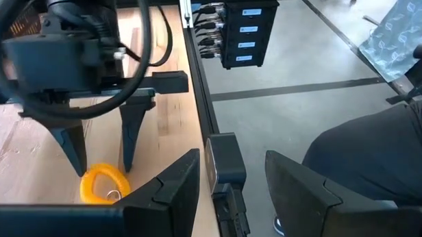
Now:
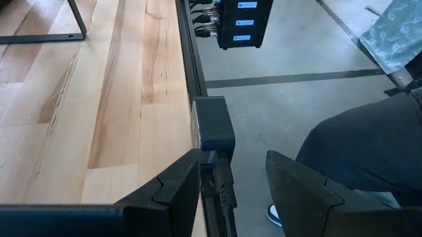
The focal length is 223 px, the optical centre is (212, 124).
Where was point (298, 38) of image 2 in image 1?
[298, 49]
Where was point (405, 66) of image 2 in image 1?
[405, 74]
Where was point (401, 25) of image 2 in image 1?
[399, 34]
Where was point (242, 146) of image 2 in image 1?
[247, 158]
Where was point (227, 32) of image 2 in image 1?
[230, 54]
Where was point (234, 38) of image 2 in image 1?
[237, 59]
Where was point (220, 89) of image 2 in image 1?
[225, 102]
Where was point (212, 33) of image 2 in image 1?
[216, 55]
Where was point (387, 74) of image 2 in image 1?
[388, 82]
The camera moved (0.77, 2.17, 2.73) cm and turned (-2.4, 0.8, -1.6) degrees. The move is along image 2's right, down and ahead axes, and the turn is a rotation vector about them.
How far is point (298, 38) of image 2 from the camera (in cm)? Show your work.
Same point in image 1: (298, 49)
Lens distortion: small
Corrected for the turn = (298, 49) rotated by (2.4, -0.8, 1.6) degrees = (298, 41)
Shift in y = 41 - 38 = 3 px, too small to triangulate
Depth: about 182.5 cm
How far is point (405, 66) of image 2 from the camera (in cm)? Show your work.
Same point in image 1: (405, 74)
Lens distortion: small
Corrected for the turn = (405, 74) rotated by (2.4, -0.8, 1.6) degrees = (403, 70)
Shift in y = 70 - 66 = 4 px, too small to triangulate
Depth: about 153.7 cm
